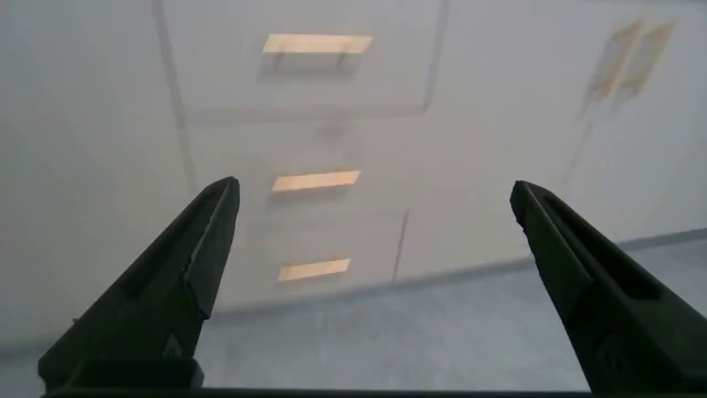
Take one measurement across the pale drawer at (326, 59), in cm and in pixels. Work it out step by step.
True size ≈ 37.3 cm
Edges: (175, 59), (431, 59)
Apparent size = 431 − 175 = 256 px
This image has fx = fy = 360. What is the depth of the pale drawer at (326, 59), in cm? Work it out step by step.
Depth = focal length × true size / apparent size = 360 × 37.3 / 256 = 52.5 cm
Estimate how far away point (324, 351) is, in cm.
80.7
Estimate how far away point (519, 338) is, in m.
0.887
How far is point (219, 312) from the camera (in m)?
0.722
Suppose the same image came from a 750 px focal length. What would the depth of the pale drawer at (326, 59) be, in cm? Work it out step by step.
Depth = focal length × true size / apparent size = 750 × 37.3 / 256 = 109.3 cm
